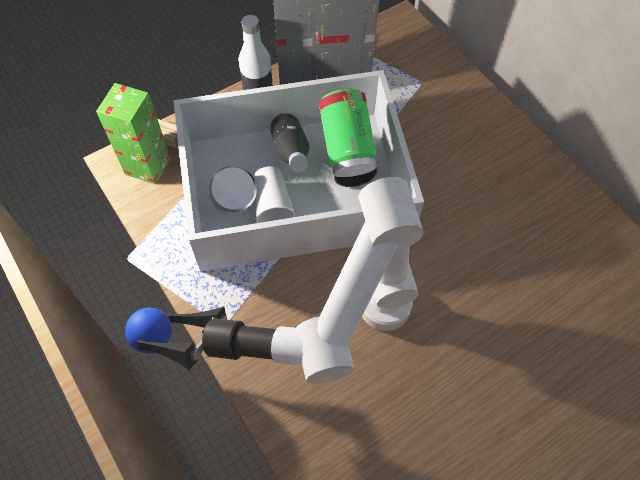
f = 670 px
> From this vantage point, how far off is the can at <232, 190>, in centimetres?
118.9 cm
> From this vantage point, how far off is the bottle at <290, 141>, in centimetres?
116.5 cm
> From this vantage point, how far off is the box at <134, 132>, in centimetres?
114.7 cm
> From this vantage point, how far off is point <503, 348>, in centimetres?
113.5 cm
